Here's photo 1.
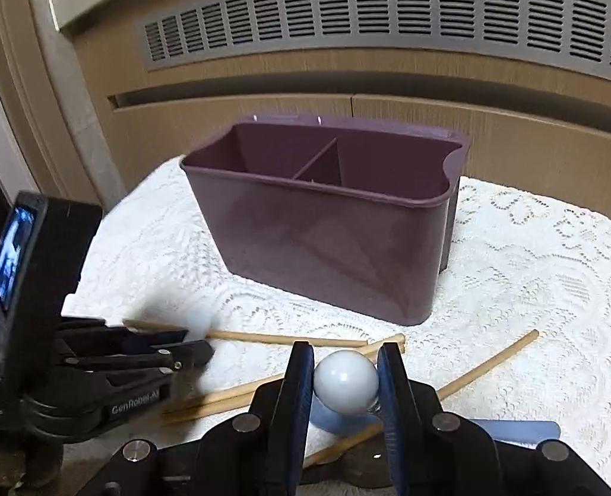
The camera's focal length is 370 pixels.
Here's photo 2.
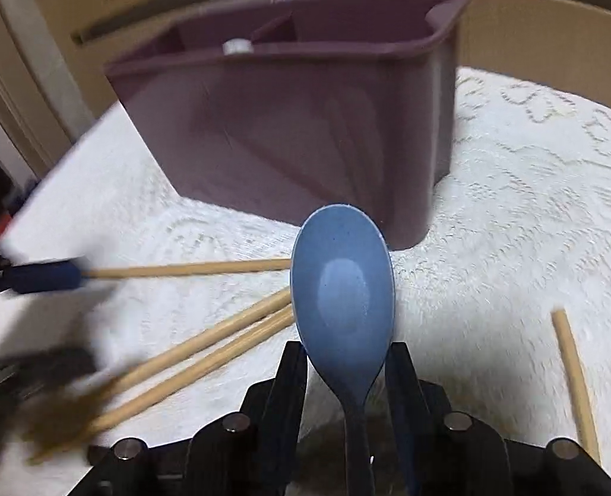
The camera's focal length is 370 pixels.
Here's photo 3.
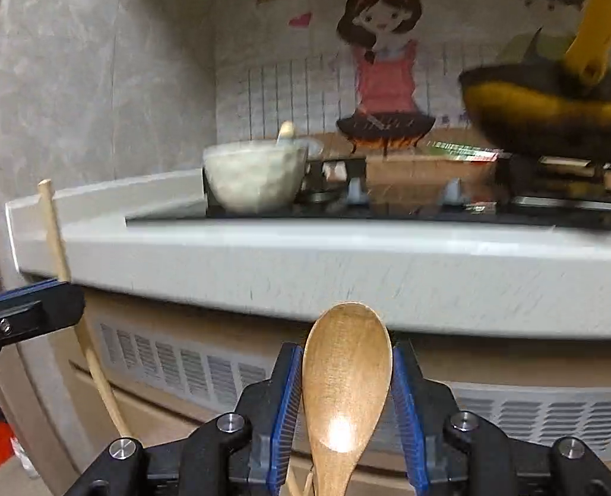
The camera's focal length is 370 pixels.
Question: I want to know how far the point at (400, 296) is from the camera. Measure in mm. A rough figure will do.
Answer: 213

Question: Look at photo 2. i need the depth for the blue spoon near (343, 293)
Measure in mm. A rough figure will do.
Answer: 118

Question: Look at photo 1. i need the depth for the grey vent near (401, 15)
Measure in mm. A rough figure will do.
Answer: 263

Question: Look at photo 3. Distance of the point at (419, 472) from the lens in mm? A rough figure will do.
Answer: 66

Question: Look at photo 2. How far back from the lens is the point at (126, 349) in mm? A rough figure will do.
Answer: 182

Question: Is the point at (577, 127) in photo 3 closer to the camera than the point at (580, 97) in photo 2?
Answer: Nope

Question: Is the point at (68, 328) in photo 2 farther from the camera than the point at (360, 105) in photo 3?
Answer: Nope

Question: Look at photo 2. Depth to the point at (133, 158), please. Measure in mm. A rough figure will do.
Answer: 305

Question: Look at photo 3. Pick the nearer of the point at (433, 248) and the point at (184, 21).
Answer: point at (433, 248)

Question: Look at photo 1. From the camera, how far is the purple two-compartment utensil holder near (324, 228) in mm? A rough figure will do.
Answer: 213

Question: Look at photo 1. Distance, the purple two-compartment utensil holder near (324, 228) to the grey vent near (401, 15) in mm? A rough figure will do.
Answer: 209

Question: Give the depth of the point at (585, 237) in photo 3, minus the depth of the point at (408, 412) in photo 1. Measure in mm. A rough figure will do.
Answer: 98

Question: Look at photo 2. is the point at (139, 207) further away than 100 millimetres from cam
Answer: Yep

